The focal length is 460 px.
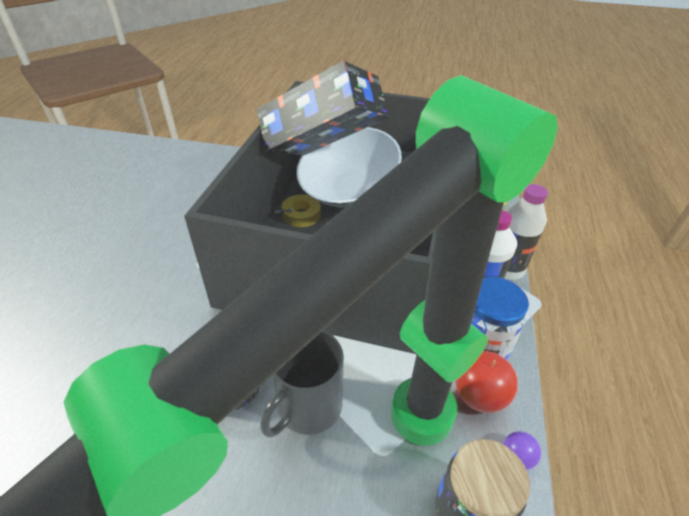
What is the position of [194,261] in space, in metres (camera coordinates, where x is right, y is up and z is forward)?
(-0.239, -0.006, 0.734)

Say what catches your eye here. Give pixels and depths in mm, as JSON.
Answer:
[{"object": "box", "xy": [323, 110], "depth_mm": 626}, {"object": "ball", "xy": [524, 448], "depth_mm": 488}, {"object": "bowl", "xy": [348, 167], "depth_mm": 798}]

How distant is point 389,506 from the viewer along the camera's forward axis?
480 mm

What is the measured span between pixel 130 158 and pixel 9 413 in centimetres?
55.7

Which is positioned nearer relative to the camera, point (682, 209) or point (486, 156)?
point (486, 156)

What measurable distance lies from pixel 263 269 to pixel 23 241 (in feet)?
1.538

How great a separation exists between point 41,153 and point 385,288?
0.828 m

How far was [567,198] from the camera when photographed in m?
2.015

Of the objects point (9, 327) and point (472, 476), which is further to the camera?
point (9, 327)

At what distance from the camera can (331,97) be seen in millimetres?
617

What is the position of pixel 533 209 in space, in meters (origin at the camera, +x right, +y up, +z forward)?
(0.261, 0.067, 0.636)

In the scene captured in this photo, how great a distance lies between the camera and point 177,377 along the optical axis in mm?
213

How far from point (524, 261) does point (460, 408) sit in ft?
0.838

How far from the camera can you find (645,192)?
205.7cm

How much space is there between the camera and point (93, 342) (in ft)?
2.036

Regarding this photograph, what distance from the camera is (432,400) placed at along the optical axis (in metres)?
0.482

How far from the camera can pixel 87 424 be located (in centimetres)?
20.6

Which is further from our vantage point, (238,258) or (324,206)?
(324,206)
